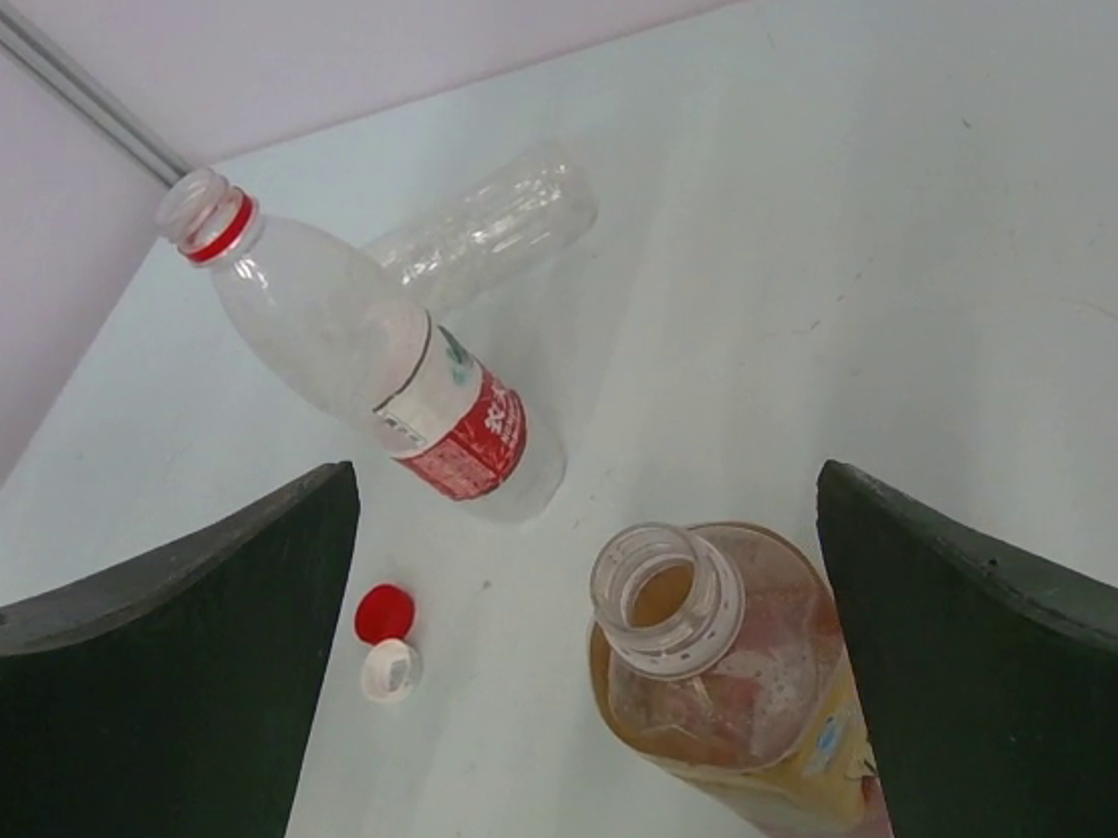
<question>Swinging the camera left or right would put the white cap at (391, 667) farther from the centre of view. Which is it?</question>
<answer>right</answer>
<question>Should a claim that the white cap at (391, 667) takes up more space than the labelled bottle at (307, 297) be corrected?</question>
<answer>yes</answer>
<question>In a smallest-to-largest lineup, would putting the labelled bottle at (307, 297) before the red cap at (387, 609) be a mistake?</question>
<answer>yes</answer>
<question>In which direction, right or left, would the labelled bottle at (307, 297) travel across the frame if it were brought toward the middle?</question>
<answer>right</answer>
